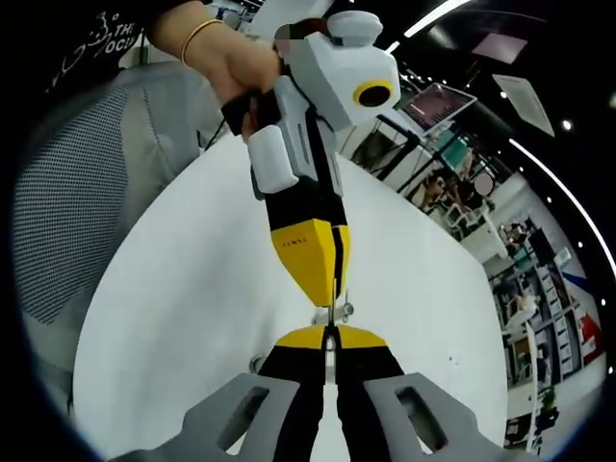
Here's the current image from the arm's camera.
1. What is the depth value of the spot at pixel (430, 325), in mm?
The camera is 332 millimeters from the spot at pixel (430, 325).
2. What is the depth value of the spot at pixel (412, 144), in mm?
The camera is 692 millimeters from the spot at pixel (412, 144).
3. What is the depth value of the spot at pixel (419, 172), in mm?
The camera is 1663 millimeters from the spot at pixel (419, 172).
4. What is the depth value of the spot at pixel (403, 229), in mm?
The camera is 480 millimeters from the spot at pixel (403, 229).
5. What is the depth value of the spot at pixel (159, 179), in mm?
The camera is 216 millimeters from the spot at pixel (159, 179).
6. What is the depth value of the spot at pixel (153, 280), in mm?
The camera is 153 millimeters from the spot at pixel (153, 280).
